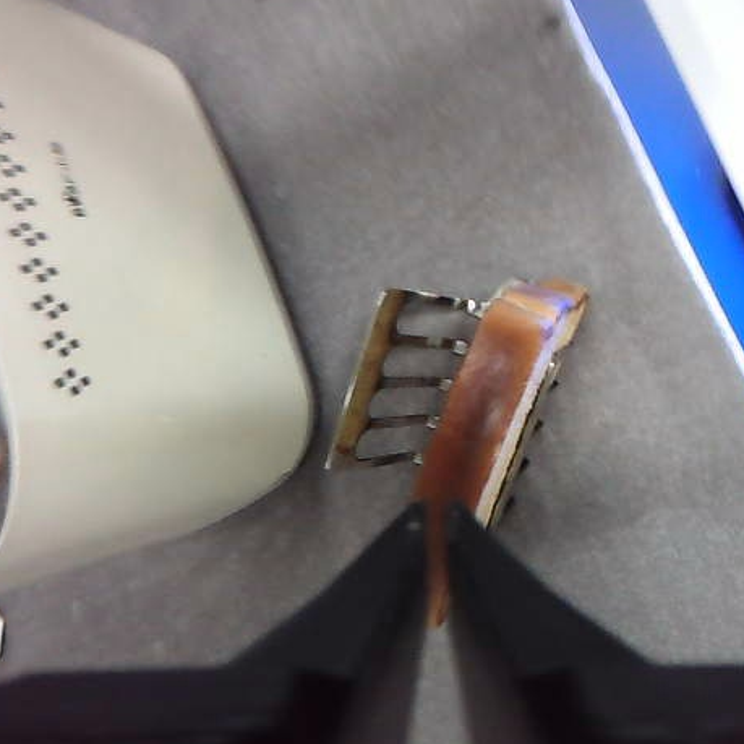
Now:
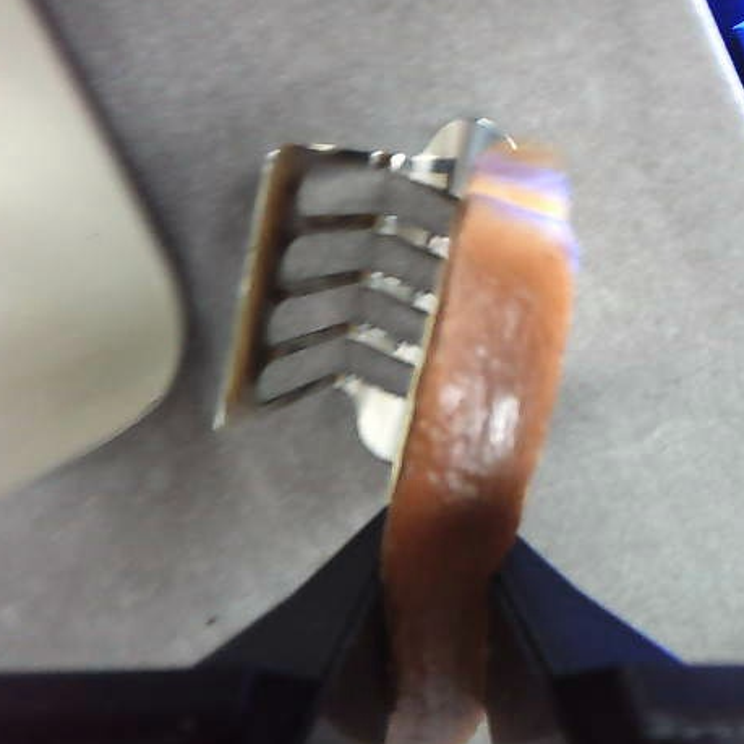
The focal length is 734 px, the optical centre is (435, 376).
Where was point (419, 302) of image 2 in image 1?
hidden
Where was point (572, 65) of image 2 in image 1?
[580, 256]
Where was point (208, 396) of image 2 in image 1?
[324, 476]
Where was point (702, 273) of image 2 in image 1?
[672, 397]
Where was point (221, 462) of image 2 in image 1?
[327, 528]
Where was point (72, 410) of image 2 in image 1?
[235, 461]
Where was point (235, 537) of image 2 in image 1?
hidden
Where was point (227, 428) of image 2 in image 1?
[334, 501]
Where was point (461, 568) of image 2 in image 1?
moved
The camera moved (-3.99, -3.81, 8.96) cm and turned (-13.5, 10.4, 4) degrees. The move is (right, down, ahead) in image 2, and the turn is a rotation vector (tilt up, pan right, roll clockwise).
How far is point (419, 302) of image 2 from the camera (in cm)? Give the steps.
Match in image 1: hidden, so can't triangulate
Estimated depth ~ 22.6 cm
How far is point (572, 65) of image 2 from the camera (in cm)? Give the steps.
Match in image 1: (580, 256)
Lens distortion: small
Without the rotation = (580, 256) rotated by (13.5, -10.4, -4) degrees = (434, 66)
Disparity in x = 434 - 572 = -138 px
Pixels from centre = 434 - 435 = -1 px
Depth = (focal length * move right - pixels from centre * move ahead) / disparity = (734 * (-3.99) - (-1) * 8.96) / (-138) = (-2928.66 - (-8.96)) / (-138) = -2919.7 / (-138) = 21.2 cm
